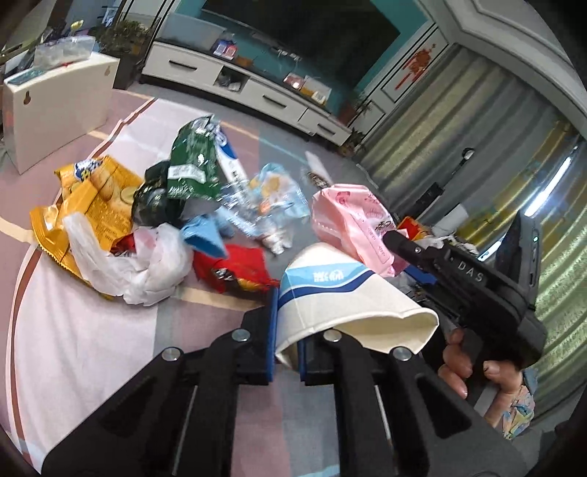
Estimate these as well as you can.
- Please tell me the depth of the spot at (x=431, y=237) as seen from the camera.
- roughly 3.4 feet
- How far does the camera sit from the spot at (x=387, y=172)?
- roughly 7.9 feet
- Compare the depth of the spot at (x=327, y=165) and the spot at (x=279, y=368); which is closer to the camera?
- the spot at (x=279, y=368)
- Estimate how far the spot at (x=279, y=368) lies from the spot at (x=382, y=194) in the physical scene.
- roughly 8.5 feet
- What's the range from the camera to the spot at (x=434, y=82)?
- roughly 5.9 feet
- Quick sanity check: the spot at (x=382, y=194) more than 17 feet out from the camera? Answer yes or no.
- no
- Guess how far the spot at (x=287, y=117) is from the lens.
- roughly 6.0 feet
- how far is it the spot at (x=431, y=237) to the spot at (x=287, y=117)
- roughly 5.1 feet
